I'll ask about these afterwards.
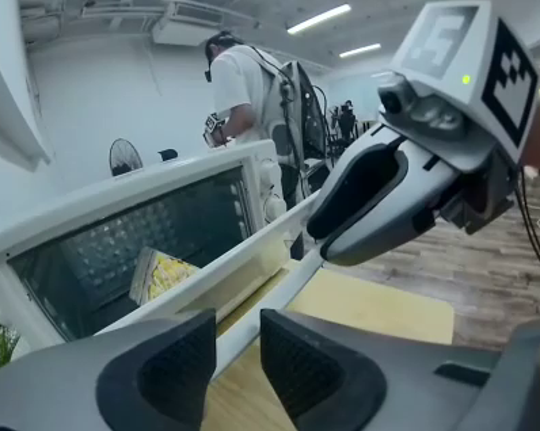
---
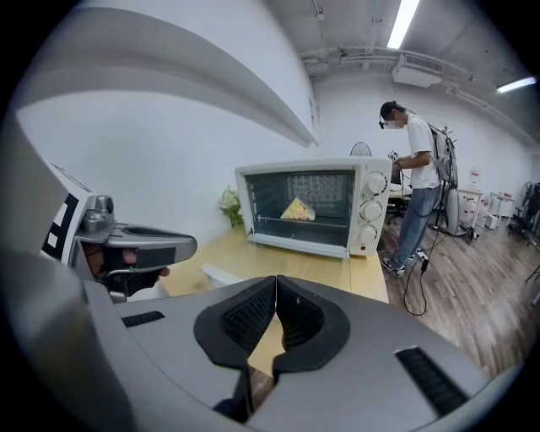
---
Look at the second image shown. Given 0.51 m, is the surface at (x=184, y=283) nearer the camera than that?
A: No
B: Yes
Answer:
B
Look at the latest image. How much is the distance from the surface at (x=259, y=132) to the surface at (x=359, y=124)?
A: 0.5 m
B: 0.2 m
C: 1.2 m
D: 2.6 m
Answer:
D
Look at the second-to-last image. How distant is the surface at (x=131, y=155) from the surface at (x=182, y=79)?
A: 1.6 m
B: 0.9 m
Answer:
A
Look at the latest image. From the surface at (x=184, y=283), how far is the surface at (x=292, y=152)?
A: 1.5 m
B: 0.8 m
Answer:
A
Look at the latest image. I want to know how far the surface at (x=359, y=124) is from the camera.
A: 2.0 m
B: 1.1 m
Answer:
A
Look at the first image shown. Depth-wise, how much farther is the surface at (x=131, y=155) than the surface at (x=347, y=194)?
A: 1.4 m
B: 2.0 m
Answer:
B
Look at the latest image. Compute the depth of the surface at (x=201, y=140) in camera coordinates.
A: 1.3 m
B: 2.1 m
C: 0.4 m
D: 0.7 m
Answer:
C
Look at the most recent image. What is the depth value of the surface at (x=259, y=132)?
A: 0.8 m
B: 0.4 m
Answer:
A
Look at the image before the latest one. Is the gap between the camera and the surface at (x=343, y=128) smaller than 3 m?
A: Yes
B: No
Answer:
B
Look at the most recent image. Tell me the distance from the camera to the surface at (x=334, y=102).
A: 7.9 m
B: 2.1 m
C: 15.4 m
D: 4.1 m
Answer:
B
